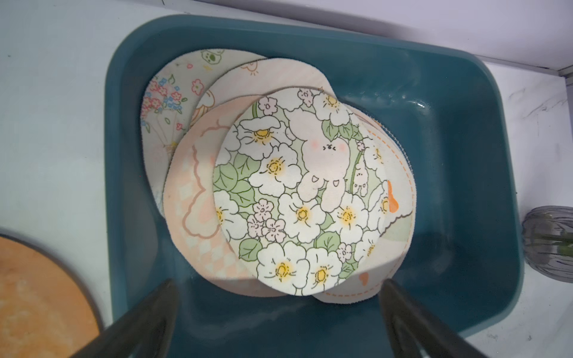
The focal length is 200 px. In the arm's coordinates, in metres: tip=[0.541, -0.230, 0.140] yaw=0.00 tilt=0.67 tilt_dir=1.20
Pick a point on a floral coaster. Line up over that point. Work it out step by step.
Floral coaster: pixel (299, 177)
Going straight down, the gripper lands at: (255, 250)
Offset right in the image ≈ 0.039 m
Offset up in the image ≈ 0.063 m
Image right, in the arm's axes = (cos(yaw), sin(yaw)) = (cos(0.00), sin(0.00)) = (1.000, 0.000)
Image up, in the arm's axes = (-sin(yaw), cos(yaw)) = (0.000, 1.000)
Move = offset right × image right + offset up × image up = 0.039 × (1.000, 0.000) + 0.063 × (0.000, 1.000) = (0.039, 0.063) m
Target = tip + move = (0.541, -0.230) + (0.039, 0.063) = (0.580, -0.167) m
Distance to move = √(0.039² + 0.063²) = 0.074 m
Lined up before the move (within 0.02 m)? 0.074 ≥ 0.02, so no
